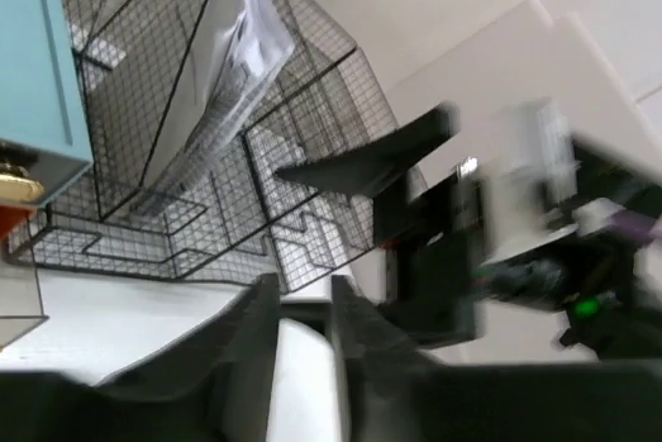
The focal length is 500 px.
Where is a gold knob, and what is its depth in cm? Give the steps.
Pixel: (5, 181)
Endpoints: (6, 199), (11, 165)
Size in the image = √((11 − 6)² + (199 − 165)²) = 34 px
Real size ≈ 2.3 cm
Distance = focal length × real size ÷ size in the image = 500 × 2.3 ÷ 34 = 33.8 cm
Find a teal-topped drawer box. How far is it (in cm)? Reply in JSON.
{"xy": [0, 134], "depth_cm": 29.1}
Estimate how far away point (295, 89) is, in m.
0.810
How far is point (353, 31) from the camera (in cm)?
81.0
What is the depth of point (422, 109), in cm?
93.6
